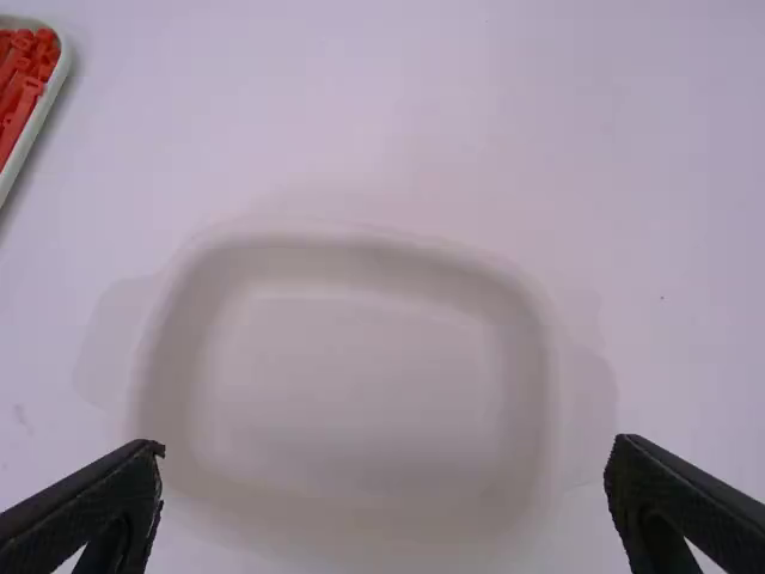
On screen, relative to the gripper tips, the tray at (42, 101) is higher.
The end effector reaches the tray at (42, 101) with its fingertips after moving 210 mm to the left, 54 mm up and 235 mm forward.
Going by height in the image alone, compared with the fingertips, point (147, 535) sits lower.
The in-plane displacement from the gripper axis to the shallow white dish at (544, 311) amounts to 74 mm to the right and 31 mm down.
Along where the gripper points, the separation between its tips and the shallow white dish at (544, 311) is 124 mm.
